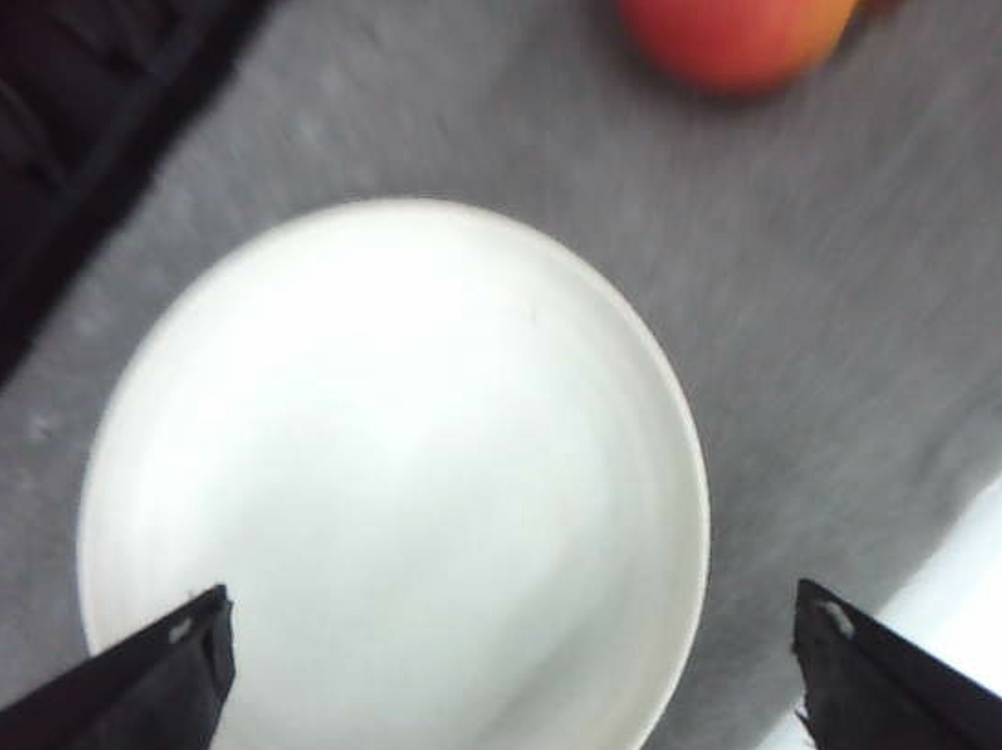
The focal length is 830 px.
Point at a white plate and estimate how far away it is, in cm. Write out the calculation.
Pixel: (404, 428)
Edges: (81, 524), (705, 524)
Size in the image = 705 - 81 = 624 px
Physical size ≈ 20.6 cm
Depth = focal length × physical size / size in the image = 830 × 20.6 / 624 = 27.4 cm
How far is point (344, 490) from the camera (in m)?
0.282
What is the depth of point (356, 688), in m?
0.269
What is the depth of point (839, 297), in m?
0.259
